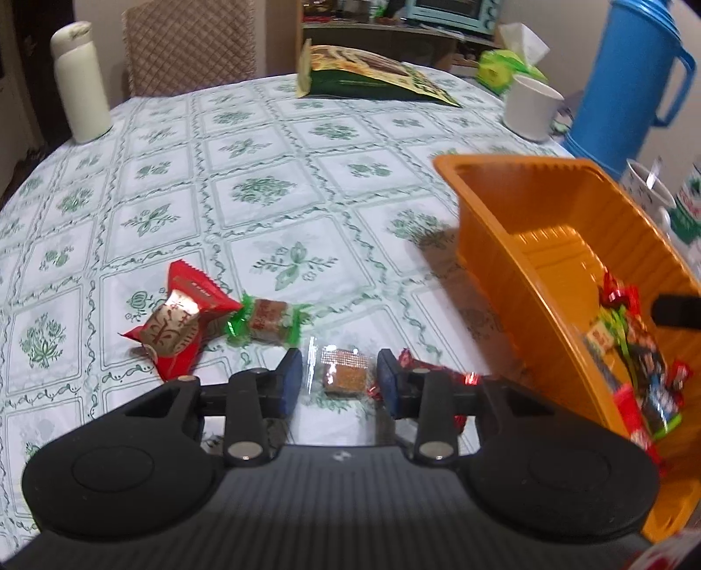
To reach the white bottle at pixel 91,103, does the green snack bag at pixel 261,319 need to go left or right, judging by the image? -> left
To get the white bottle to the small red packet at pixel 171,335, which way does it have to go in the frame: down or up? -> down
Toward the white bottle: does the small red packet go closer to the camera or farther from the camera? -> farther
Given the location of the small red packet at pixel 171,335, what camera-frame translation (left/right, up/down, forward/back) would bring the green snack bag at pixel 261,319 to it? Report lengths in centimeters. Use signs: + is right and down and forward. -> -4.3, 0.7, -2.3
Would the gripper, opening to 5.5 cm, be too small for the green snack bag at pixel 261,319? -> no
